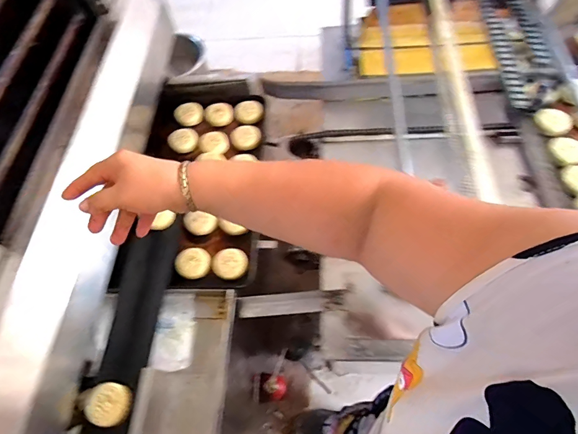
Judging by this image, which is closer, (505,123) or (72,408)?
(72,408)

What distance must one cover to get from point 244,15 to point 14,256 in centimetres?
239.5

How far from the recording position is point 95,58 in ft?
2.861

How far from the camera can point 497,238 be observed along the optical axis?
25.2 centimetres

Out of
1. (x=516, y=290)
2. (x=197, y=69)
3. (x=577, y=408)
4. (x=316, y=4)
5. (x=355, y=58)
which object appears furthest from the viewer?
(x=316, y=4)

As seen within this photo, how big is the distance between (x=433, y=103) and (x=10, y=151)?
102.7 cm

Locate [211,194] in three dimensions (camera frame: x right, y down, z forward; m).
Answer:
(-0.084, -0.025, 0.403)

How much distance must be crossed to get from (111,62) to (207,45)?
5.672ft

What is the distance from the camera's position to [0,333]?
0.581m

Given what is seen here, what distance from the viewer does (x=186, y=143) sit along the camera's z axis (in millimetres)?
1057

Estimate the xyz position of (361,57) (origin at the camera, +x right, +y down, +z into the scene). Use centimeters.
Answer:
(21.3, -46.9, 108.0)

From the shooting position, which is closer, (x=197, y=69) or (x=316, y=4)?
(x=197, y=69)

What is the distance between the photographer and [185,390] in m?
0.783

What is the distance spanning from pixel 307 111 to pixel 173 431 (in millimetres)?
1476

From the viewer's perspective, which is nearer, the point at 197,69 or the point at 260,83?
the point at 260,83

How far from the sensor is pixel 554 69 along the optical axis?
0.692 m

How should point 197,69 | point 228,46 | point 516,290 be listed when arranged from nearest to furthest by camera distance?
point 516,290
point 197,69
point 228,46

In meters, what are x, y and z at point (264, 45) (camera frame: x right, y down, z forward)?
(-0.149, -1.049, 2.263)

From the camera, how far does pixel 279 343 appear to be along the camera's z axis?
1.387 metres

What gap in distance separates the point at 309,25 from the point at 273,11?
30.2 centimetres

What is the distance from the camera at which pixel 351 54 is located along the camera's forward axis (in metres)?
1.116

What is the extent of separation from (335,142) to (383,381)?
0.826 m

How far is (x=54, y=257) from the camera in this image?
642mm
